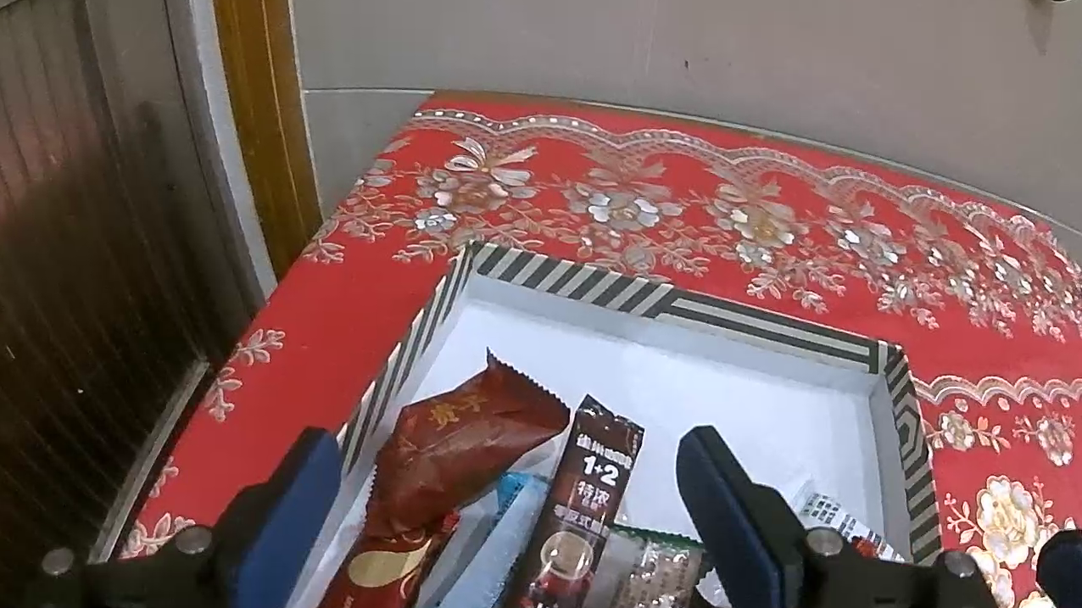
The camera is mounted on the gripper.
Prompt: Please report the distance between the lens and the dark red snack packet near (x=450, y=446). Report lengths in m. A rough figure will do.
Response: 0.16 meters.

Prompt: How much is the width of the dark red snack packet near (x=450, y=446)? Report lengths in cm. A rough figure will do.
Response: 4 centimeters.

